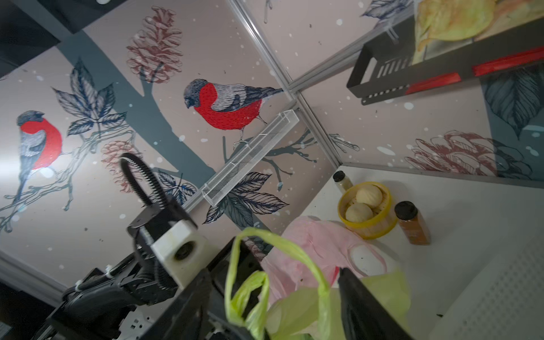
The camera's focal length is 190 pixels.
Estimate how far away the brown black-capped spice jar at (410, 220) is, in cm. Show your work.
Real size ~ 11.4 cm
Edges: (401, 201), (423, 245)
Size in pixels = sqrt((423 - 401)**2 + (245 - 201)**2) = 49 px
Distance = focal length * real size / size in pixels = 190 * 11.4 / 49 = 44.2 cm
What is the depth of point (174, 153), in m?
0.691
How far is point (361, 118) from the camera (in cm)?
70.5
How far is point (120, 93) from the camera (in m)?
0.611
